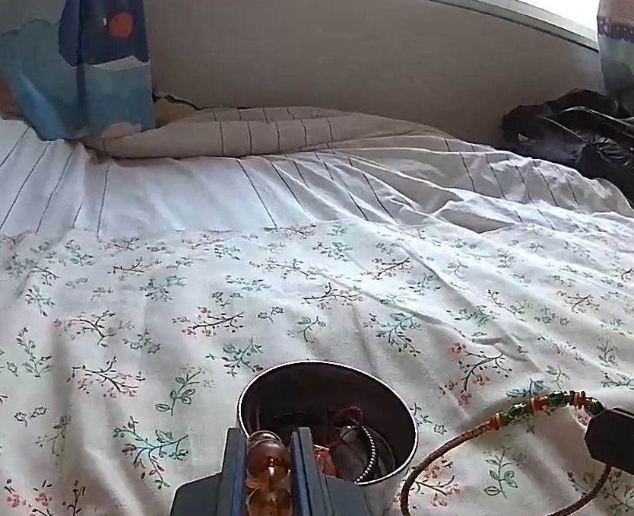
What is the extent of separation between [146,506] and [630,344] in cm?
44.0

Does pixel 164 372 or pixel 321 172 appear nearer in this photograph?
pixel 164 372

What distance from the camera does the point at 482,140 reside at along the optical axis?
124.7cm

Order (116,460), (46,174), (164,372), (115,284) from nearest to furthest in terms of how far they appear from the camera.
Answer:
(116,460)
(164,372)
(115,284)
(46,174)

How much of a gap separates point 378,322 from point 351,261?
0.160m

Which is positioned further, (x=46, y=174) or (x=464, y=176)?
(x=464, y=176)

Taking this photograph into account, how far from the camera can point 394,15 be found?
1.084 meters

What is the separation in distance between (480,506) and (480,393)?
0.090 meters

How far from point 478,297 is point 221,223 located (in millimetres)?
353

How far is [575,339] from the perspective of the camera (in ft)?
1.283

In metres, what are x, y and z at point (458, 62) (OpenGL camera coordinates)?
(0.391, 0.534, -1.157)

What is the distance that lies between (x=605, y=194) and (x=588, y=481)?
2.590 ft

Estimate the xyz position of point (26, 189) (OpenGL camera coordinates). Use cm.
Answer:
(-43.4, 12.0, -61.2)

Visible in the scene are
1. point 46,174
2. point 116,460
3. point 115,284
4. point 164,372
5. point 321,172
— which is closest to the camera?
point 116,460

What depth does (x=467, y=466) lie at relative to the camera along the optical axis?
26.7 centimetres

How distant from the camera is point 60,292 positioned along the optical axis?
42.2 cm

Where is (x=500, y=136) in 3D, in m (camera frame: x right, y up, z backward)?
(0.530, 0.359, -1.251)

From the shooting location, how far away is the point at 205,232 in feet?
1.942

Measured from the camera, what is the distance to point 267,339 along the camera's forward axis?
14.29 inches

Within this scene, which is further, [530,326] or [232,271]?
[232,271]

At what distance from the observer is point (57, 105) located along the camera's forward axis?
0.785m

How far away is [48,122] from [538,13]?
4.671 ft

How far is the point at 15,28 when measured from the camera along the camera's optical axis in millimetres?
702
